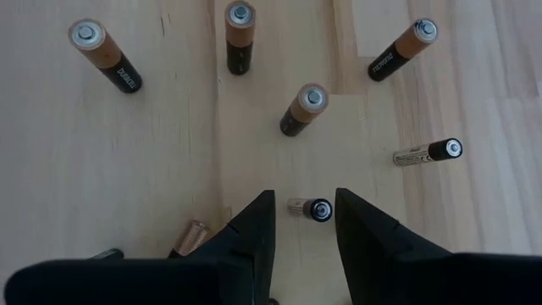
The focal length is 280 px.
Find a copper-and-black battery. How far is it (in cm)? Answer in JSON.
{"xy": [235, 26], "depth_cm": 12.1}
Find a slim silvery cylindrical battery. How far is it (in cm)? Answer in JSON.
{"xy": [445, 149], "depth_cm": 13.5}
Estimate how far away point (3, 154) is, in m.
0.142
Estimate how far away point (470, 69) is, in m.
0.195
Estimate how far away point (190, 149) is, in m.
0.157
